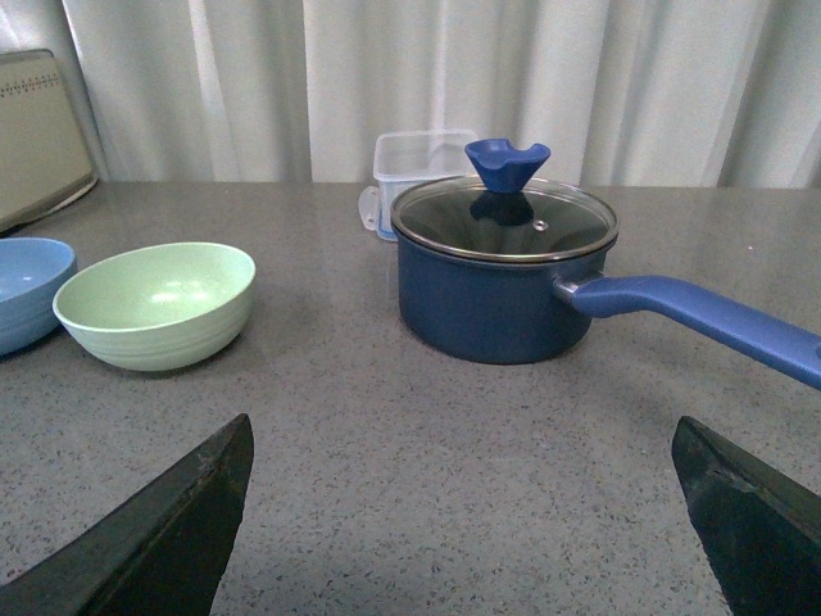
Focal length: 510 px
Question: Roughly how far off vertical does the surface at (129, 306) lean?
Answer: 37 degrees

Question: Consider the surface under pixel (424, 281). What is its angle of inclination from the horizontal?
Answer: 85 degrees

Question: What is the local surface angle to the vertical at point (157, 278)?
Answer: 25 degrees

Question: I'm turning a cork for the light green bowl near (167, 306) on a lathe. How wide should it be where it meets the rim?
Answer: 126 millimeters

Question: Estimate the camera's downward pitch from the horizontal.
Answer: 30 degrees

